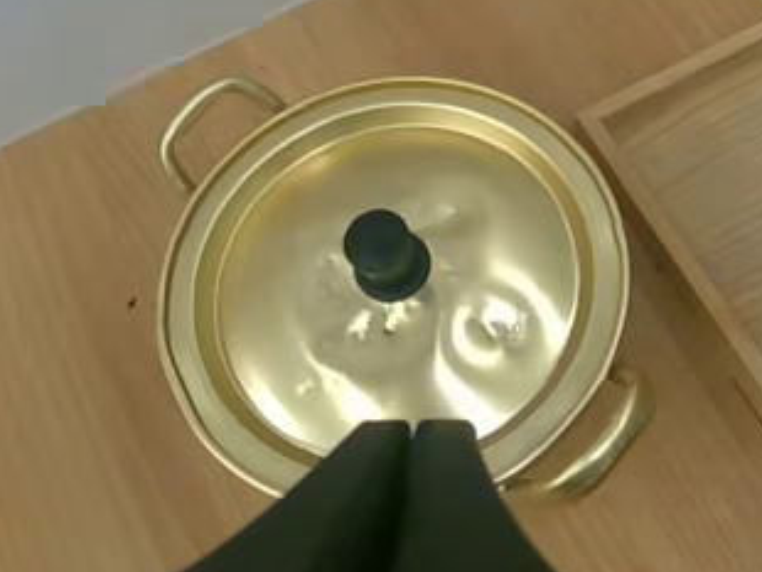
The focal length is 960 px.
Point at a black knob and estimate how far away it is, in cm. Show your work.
Pixel: (384, 249)
Edges: (366, 214), (408, 297)
Apparent span = sqrt((408 - 366)**2 + (297 - 214)**2) = 93 px
Real span ~ 3.3 cm
Depth = focal length * real span / apparent span = 960 * 3.3 / 93 = 34.1 cm
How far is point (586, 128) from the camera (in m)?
0.421
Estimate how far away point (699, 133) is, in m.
0.433
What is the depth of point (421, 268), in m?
0.336
